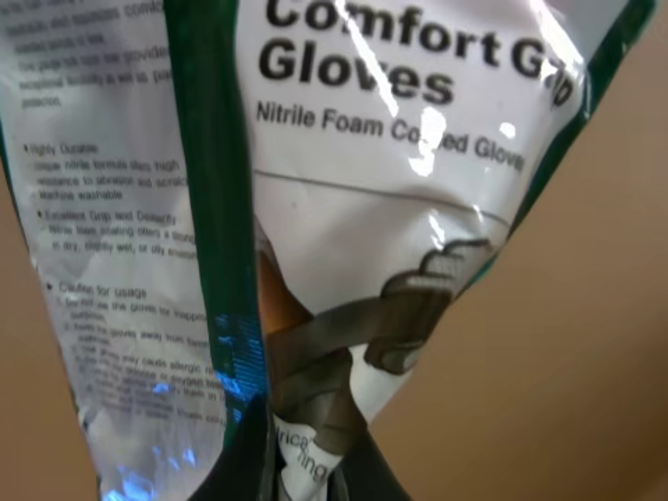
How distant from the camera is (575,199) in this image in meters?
0.31

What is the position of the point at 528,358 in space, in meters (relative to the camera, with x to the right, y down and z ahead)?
(0.161, 0.090, 0.388)

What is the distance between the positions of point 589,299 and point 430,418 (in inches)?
6.30

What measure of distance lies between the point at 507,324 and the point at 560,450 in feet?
0.78

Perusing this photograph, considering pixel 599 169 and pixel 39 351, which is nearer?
pixel 39 351

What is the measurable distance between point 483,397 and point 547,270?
135 mm

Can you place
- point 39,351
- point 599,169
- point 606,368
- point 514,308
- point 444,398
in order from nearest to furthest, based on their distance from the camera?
point 39,351 < point 599,169 < point 514,308 < point 444,398 < point 606,368

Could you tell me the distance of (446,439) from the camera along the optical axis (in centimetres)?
42.0

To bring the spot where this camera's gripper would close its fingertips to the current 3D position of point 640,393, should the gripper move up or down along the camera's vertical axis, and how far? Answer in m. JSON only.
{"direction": "down", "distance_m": 0.111}

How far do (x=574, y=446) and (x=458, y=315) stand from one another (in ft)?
0.96

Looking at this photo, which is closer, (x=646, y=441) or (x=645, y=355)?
(x=645, y=355)

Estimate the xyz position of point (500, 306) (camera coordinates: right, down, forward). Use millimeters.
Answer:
(121, 41, 341)

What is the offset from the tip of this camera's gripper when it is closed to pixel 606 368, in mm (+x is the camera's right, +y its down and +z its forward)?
(258, 75, 340)

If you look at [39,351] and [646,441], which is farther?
[646,441]

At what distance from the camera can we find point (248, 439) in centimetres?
7.0

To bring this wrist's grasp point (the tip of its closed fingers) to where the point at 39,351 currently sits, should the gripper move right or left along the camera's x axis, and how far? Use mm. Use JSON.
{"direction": "left", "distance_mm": 153}

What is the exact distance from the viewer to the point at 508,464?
484 mm

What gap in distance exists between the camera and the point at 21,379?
0.783ft

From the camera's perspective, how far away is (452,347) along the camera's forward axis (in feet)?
1.15

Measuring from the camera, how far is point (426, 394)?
37.3 centimetres

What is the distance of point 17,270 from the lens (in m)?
0.21

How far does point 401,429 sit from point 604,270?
20.3 cm

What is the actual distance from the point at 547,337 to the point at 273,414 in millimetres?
358

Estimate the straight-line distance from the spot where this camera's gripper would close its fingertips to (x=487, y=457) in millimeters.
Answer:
435

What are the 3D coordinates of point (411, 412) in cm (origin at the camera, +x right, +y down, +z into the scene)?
(6.3, 13.4, 37.9)

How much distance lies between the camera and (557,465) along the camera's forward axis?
1.681 ft

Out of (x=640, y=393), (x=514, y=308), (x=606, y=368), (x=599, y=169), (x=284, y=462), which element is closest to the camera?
(x=284, y=462)
